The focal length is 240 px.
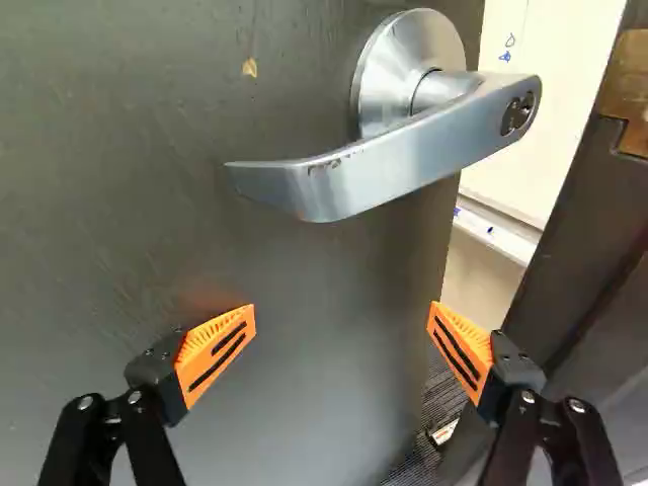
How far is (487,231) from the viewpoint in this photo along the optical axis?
22.77 inches

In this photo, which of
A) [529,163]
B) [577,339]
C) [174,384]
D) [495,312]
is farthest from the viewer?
[495,312]

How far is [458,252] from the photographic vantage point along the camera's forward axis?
84.5 cm

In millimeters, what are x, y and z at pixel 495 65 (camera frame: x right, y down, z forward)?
(318, -367, 462)

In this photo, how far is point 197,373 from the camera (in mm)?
125

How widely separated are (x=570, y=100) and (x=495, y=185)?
196 millimetres

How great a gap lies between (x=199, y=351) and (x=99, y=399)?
0.041 m

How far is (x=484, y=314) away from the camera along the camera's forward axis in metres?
0.850

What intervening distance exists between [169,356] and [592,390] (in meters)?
0.278

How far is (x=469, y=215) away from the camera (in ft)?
2.051

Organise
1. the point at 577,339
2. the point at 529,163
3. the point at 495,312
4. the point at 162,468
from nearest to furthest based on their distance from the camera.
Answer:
1. the point at 162,468
2. the point at 577,339
3. the point at 529,163
4. the point at 495,312

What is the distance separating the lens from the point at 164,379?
106mm

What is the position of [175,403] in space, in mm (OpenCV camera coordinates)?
(-72, 69, 111)

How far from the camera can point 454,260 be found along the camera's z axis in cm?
87.4

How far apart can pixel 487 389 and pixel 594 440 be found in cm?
3.9

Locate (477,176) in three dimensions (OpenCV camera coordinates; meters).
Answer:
(0.355, -0.189, 0.591)

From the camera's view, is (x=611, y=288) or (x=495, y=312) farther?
(x=495, y=312)

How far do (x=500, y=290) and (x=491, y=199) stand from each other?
13.05 inches

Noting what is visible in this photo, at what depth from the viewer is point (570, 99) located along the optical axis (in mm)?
396

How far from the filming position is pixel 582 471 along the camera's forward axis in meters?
0.078

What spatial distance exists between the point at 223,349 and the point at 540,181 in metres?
0.634

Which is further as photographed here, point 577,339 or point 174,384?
point 577,339

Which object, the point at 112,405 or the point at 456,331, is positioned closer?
the point at 112,405
